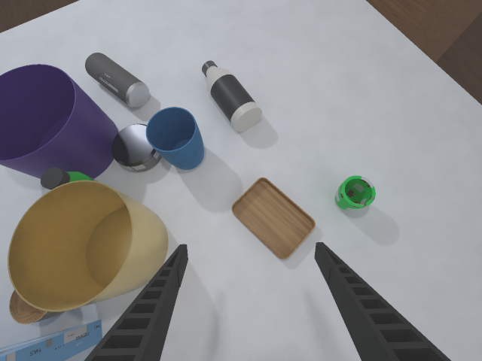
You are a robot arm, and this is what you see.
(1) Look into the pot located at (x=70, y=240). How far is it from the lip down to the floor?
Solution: Around 12.4 cm
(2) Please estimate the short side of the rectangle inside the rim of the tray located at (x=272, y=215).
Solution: Around 7.8 cm
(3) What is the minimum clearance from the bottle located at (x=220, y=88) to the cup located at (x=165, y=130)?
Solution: Around 6.0 cm
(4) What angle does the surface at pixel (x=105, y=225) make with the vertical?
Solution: Around 90 degrees
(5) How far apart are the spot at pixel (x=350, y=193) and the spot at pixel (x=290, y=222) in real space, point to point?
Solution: Around 11.1 cm
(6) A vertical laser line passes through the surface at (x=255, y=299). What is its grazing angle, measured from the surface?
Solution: Around 90 degrees
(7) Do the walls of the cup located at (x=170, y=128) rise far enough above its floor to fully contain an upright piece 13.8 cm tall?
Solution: No
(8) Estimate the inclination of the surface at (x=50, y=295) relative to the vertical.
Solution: Around 0 degrees
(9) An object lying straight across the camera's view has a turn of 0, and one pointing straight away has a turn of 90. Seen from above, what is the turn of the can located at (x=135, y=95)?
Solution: Around 39 degrees
